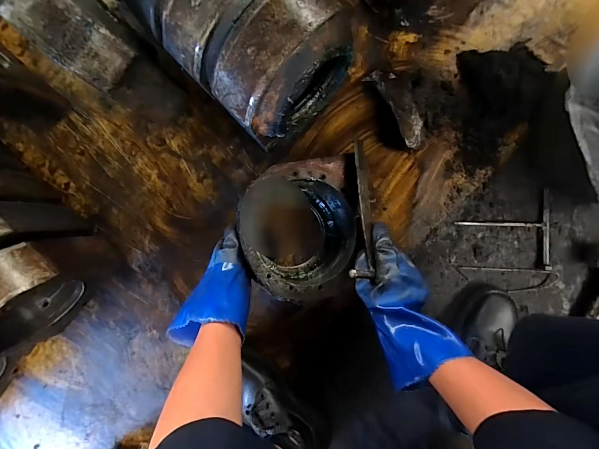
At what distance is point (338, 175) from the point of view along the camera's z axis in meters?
0.51

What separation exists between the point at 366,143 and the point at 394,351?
1.229 ft

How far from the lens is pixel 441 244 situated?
59.2 cm

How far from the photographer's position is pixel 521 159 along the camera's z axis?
0.57m

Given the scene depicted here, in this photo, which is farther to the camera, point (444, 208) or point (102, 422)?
point (102, 422)

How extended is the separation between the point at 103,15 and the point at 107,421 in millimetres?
755

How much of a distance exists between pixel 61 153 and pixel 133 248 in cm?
24.9

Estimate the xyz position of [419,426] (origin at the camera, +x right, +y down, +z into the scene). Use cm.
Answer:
(23.2, 38.9, 59.2)

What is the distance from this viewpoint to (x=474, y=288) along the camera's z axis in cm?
58.3

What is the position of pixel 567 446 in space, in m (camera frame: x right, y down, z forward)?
(0.194, 0.160, 0.221)

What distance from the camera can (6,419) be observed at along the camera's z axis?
66.4 centimetres

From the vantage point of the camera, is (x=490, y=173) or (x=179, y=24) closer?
(x=179, y=24)

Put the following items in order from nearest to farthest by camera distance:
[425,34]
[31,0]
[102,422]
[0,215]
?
[31,0], [0,215], [425,34], [102,422]

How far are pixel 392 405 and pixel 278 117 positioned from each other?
0.58m

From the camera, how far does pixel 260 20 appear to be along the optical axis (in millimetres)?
372

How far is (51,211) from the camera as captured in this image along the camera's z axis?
59.7 centimetres

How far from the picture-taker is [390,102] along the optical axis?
53.1 cm

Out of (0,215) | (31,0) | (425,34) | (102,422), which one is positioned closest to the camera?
(31,0)

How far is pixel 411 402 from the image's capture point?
0.60m

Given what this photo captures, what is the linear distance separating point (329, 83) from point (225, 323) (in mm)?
414

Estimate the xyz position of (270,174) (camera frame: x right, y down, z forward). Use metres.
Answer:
(-0.045, -0.078, 0.478)

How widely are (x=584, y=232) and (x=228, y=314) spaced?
0.65m

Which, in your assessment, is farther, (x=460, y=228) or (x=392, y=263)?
(x=460, y=228)
